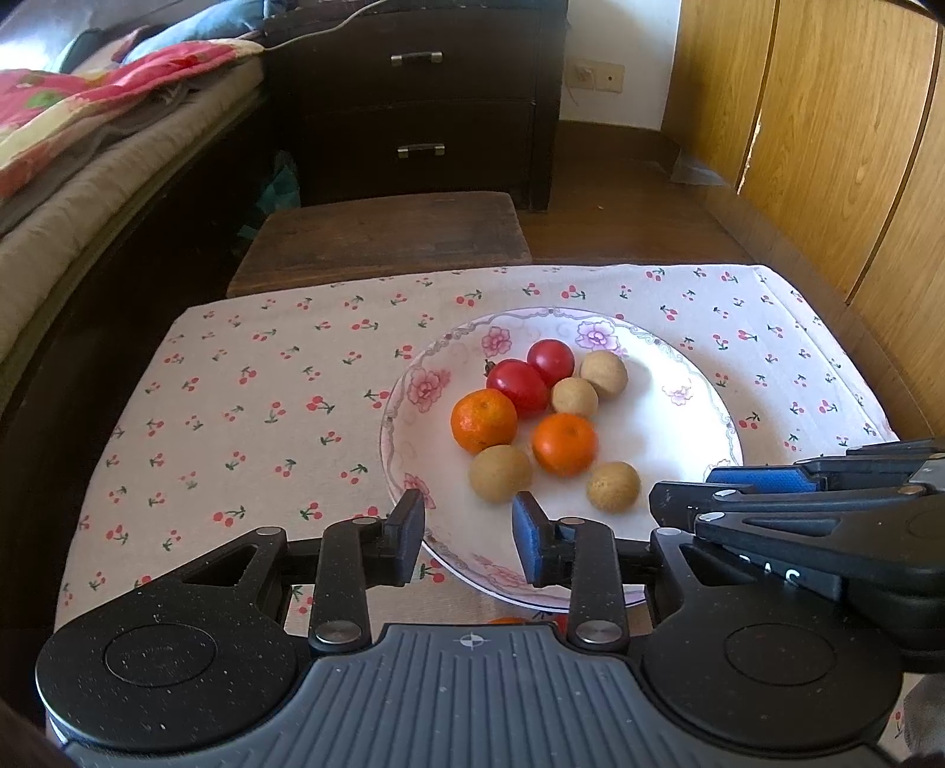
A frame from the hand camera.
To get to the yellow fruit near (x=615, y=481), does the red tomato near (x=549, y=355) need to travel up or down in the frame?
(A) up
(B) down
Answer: B
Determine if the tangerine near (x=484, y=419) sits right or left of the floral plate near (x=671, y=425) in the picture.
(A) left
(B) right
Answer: A
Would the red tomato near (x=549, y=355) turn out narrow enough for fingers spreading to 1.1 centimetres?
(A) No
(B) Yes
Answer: A
